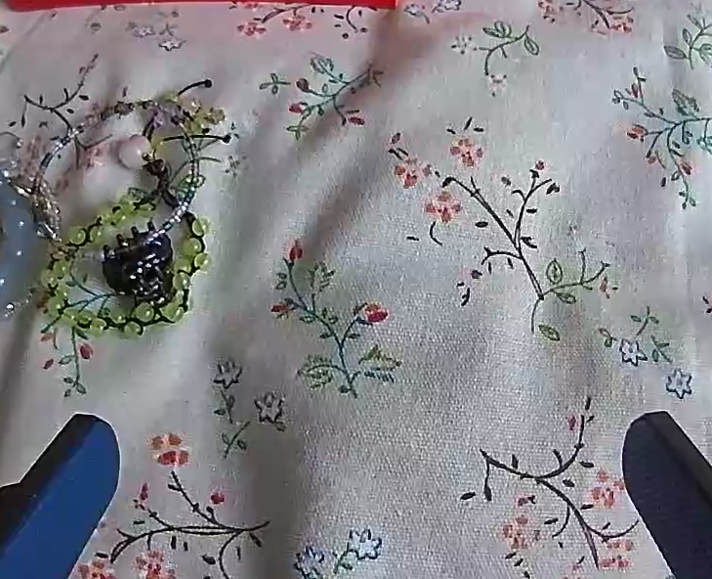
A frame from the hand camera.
<question>How much distance separates the camera from the spot at pixel (67, 487)? Tell me briefly.</question>
<answer>I'd say 86 mm.</answer>
<question>What's the extra depth of the spot at pixel (476, 199) beyond the spot at pixel (238, 497)? Tell me briefly.</question>
<answer>Roughly 25 mm farther from the camera.</answer>
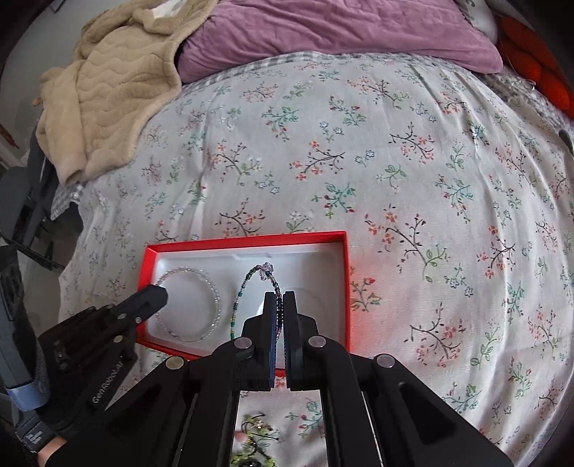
<question>How much distance separates the camera from the red box at (247, 240)? Tell me briefly.</question>
<answer>I'd say 162 mm.</answer>
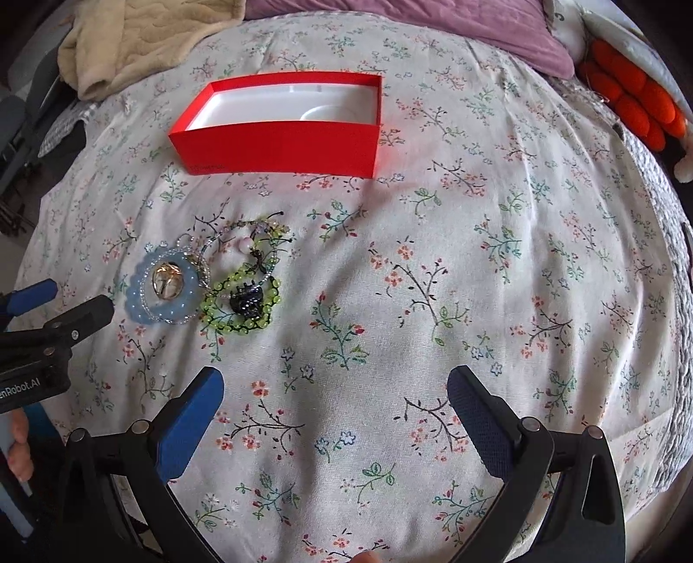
<question>How much distance separates the camera from the spot at pixel (480, 328)? Tell me briefly.</question>
<answer>I'd say 163 mm.</answer>
